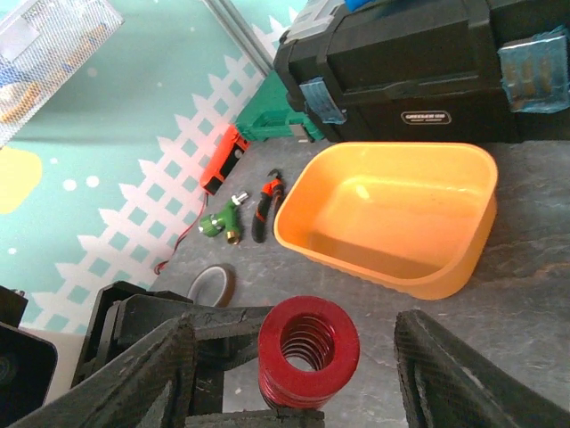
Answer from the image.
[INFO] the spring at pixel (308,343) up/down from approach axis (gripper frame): 9mm down
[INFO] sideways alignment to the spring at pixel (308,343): 7mm to the right
